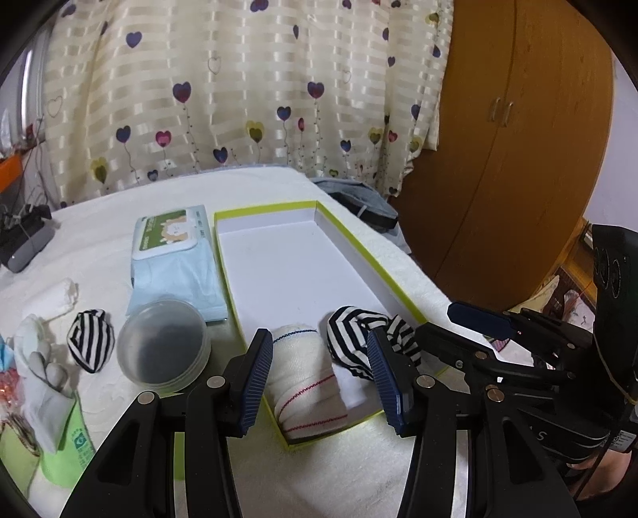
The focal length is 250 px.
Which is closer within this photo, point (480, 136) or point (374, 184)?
point (480, 136)

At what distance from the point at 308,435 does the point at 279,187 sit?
0.424 meters

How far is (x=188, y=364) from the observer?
124mm

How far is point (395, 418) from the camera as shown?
0.068 meters

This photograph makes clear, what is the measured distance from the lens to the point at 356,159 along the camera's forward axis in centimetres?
87.6

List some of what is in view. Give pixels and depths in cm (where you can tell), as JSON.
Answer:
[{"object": "green packet", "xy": [68, 450]}, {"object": "black-and-white striped sock ball", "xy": [355, 343], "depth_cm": 18.9}, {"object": "round plastic lidded tub", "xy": [164, 347], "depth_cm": 12.8}]

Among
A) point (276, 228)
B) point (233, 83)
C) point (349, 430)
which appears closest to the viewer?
point (349, 430)

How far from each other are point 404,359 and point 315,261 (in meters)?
0.215

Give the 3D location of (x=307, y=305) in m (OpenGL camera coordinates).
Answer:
(-0.011, -0.034, -0.244)

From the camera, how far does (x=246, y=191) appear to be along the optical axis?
0.422m

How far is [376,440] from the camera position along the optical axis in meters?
0.152

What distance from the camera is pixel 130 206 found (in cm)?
34.3

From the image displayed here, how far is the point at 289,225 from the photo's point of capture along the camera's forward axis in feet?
1.141

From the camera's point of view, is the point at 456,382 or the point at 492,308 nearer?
the point at 456,382

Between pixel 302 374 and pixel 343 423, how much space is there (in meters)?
0.040

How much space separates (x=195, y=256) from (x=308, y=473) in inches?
7.50

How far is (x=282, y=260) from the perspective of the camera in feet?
0.946

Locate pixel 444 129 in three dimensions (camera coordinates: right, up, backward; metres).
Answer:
(0.499, 0.563, -0.766)
